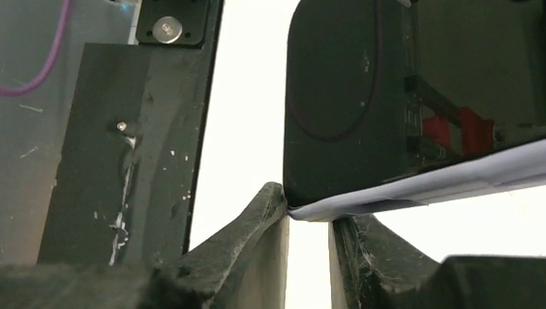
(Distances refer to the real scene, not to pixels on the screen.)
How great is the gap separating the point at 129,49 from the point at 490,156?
0.44 metres

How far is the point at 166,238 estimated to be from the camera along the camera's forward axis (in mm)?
397

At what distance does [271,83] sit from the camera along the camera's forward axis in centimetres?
42.0

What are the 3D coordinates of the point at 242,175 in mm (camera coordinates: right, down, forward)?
(-28, 20, 403)

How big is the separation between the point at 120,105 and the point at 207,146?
9.9cm

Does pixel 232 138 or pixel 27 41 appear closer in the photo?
pixel 232 138

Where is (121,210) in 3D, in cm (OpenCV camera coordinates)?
(-13.9, 5.2, 40.8)

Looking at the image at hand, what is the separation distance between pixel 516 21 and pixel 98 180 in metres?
0.42

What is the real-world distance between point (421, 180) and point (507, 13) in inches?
1.08

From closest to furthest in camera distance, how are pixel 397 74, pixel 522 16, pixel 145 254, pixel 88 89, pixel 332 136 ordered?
pixel 522 16
pixel 397 74
pixel 332 136
pixel 145 254
pixel 88 89

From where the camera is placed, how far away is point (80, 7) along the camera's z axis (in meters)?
0.47

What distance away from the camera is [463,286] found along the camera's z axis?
3.2 centimetres

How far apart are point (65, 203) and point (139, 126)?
0.10 m

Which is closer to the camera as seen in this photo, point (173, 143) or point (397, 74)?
point (397, 74)

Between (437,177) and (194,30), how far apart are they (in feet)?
1.34

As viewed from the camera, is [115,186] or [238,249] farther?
[115,186]

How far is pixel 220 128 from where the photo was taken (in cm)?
41.6

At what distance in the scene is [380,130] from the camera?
8.0 centimetres

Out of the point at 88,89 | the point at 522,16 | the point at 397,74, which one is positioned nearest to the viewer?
the point at 522,16

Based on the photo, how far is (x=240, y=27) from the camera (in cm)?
43.9

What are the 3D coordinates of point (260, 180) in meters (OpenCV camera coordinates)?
(-0.010, 0.024, 0.399)

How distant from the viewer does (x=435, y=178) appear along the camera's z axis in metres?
0.06

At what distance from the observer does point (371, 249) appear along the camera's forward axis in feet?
0.28
